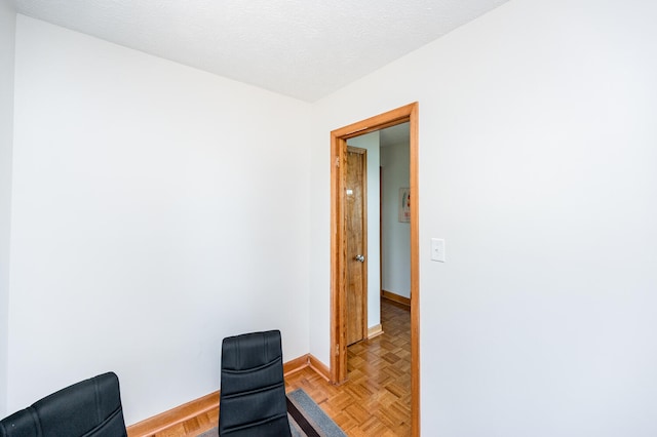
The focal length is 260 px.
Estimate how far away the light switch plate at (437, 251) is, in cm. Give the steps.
Endpoints: (437, 238), (437, 261)
True size ≈ 14.0 cm
Size in the image = 261 - 238 = 23 px
Distance = focal length × true size / size in the image = 260 × 14.0 / 23 = 158.3 cm
